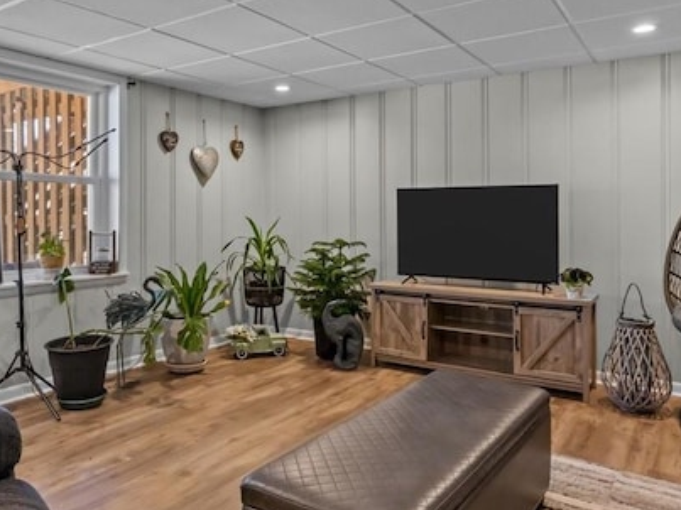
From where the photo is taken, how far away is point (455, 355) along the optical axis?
15.0 ft

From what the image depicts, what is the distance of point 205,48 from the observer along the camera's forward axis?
11.9 ft

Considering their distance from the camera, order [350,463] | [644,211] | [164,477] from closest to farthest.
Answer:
[350,463]
[164,477]
[644,211]

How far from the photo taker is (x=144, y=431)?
3.18 m

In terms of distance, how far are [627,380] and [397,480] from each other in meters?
2.42

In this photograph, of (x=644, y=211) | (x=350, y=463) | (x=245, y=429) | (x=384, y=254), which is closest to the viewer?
(x=350, y=463)

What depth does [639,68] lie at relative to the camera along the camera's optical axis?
4.04 metres

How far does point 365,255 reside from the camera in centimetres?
504

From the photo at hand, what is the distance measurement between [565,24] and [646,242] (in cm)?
168

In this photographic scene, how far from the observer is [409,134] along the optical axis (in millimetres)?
4968

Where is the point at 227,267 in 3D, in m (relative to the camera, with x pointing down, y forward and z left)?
(0.12, 5.45, 1.10)

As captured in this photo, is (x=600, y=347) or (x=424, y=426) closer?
(x=424, y=426)

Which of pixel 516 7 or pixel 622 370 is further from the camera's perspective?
pixel 622 370

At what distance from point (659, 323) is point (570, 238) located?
31.9 inches

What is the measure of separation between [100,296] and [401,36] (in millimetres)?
2854

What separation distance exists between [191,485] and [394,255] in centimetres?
295

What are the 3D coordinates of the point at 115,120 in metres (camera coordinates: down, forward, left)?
(-1.05, 4.31, 1.76)

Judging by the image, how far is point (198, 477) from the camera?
2.67 metres

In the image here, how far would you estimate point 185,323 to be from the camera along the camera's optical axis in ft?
14.2

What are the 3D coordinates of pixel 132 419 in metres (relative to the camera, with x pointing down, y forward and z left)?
(0.97, 3.36, 1.24)

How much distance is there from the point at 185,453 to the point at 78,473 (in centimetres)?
51

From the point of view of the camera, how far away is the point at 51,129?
4.10m

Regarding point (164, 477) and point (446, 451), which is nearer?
point (446, 451)
